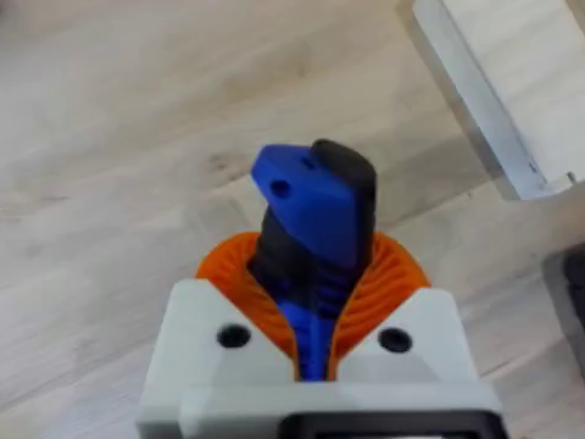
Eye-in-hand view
Distance between the pale wooden block near (539, 99) and the blue screwdriver near (313, 214) please
(Unit: m) Tell me briefly.

My estimate is 0.271 metres.

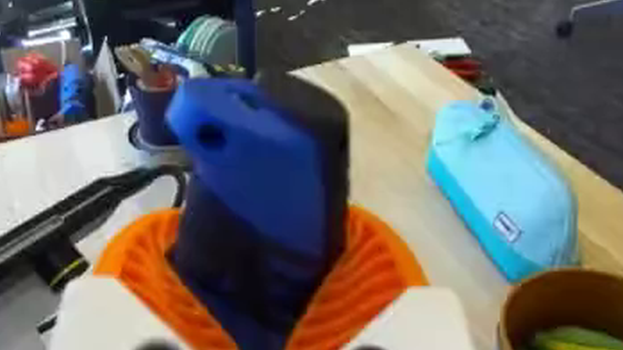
Distance between the spot at (563, 0) and the spot at (224, 309) please
(Unit: m) Tell me briefly.

My estimate is 3.490 metres.

